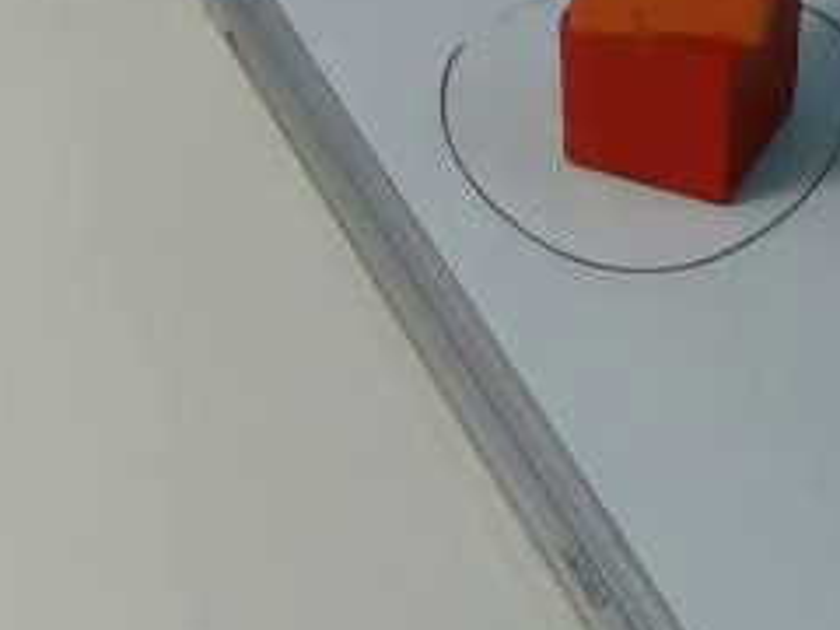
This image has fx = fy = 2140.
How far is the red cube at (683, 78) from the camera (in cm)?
61.9
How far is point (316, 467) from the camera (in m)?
0.543
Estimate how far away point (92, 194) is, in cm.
62.1
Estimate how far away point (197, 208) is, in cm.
61.5
